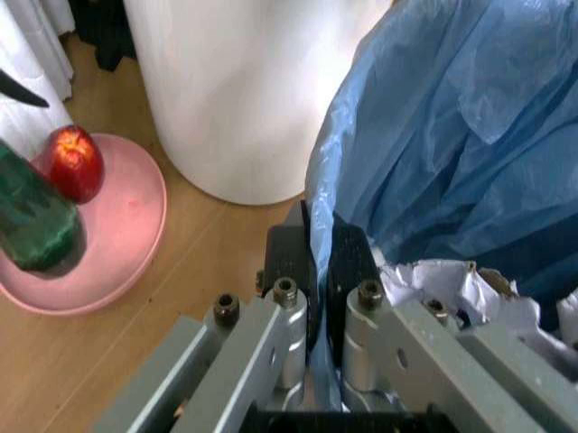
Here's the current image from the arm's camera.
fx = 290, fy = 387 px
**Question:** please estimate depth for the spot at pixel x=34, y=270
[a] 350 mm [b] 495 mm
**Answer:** [a] 350 mm

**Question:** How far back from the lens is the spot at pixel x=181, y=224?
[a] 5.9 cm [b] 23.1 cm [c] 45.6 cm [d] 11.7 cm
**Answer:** [c] 45.6 cm

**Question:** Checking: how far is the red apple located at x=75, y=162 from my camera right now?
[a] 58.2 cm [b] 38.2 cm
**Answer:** [b] 38.2 cm

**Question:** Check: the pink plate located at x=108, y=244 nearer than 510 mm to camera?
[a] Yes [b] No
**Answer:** [a] Yes

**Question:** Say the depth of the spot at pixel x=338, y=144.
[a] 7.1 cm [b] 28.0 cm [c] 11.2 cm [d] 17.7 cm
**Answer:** [c] 11.2 cm

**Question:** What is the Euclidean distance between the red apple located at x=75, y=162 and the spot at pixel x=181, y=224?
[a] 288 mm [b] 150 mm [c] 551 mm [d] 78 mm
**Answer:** [b] 150 mm

